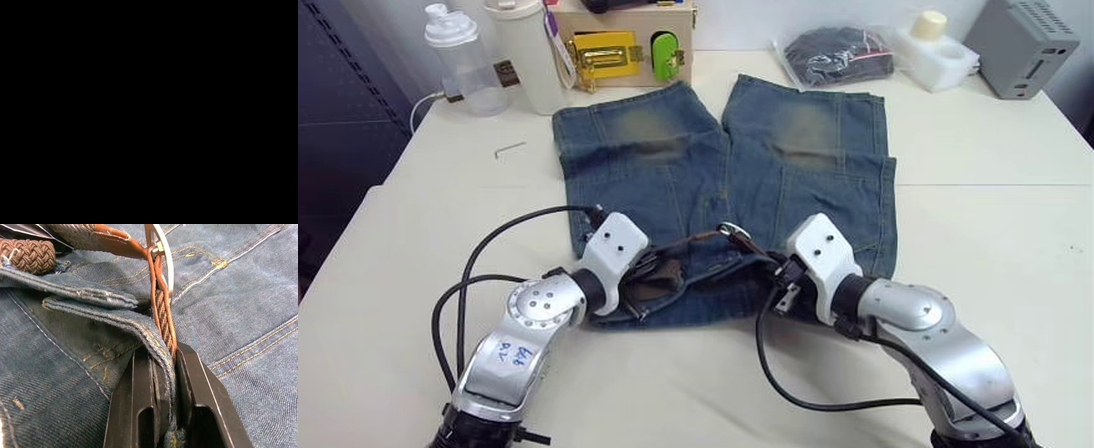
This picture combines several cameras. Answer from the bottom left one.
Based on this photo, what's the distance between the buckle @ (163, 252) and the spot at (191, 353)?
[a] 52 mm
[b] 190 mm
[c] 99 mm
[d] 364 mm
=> [a]
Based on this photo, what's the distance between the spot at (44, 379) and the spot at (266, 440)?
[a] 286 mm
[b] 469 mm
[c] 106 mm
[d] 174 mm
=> [c]
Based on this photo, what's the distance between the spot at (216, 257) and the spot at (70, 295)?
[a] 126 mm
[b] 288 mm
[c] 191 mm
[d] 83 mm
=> [a]
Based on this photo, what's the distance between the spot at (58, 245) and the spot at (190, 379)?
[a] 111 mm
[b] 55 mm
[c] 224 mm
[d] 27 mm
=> [a]
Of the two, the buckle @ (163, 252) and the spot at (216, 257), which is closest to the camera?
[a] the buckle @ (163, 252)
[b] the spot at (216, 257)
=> [a]
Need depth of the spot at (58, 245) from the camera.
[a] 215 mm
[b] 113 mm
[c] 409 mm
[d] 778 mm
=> [b]
